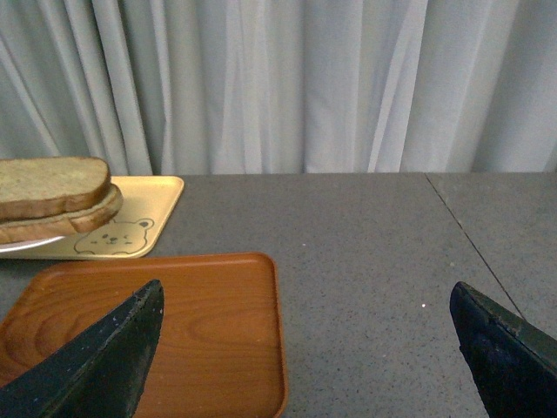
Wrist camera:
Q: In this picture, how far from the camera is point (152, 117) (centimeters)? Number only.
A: 63.8
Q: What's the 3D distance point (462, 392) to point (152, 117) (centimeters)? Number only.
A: 61.8
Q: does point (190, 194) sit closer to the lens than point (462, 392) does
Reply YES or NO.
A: NO
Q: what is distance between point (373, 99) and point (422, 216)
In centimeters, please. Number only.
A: 21.2
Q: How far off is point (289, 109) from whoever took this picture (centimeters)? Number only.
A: 63.0
